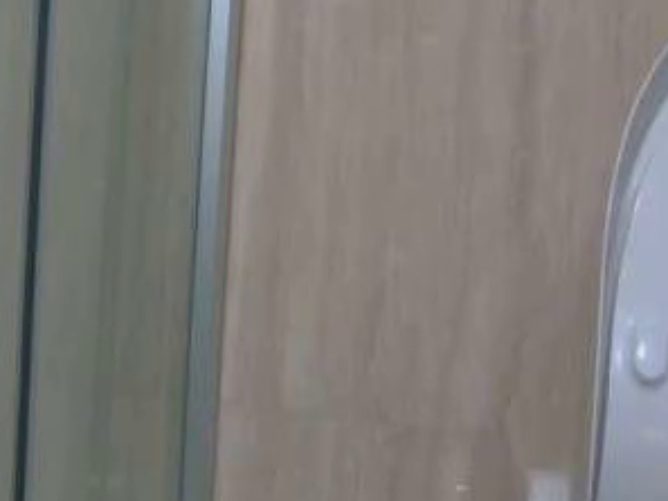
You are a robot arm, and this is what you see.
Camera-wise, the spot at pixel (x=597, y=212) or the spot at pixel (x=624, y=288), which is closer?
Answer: The spot at pixel (x=624, y=288) is the nearer one.
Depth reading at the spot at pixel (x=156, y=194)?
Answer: I'd estimate 841 mm.
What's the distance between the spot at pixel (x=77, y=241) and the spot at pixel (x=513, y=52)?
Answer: Looks like 522 mm.
